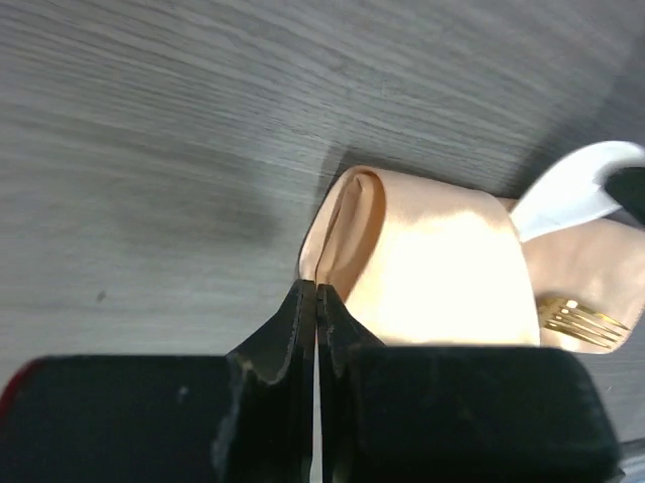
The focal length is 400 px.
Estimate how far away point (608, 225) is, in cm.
23.5
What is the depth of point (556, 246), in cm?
23.3
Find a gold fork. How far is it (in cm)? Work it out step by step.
Position in the image: (565, 316)
Opposite edges: (576, 337), (587, 307)
Apparent span = √((587 − 576)² + (337 − 307)²) = 32 px
Real span ≈ 2.2 cm
Distance = focal length × real span ÷ apparent span = 400 × 2.2 ÷ 32 = 27.5 cm
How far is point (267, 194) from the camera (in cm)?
15.6
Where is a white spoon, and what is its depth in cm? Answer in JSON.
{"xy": [567, 196], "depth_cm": 20.0}
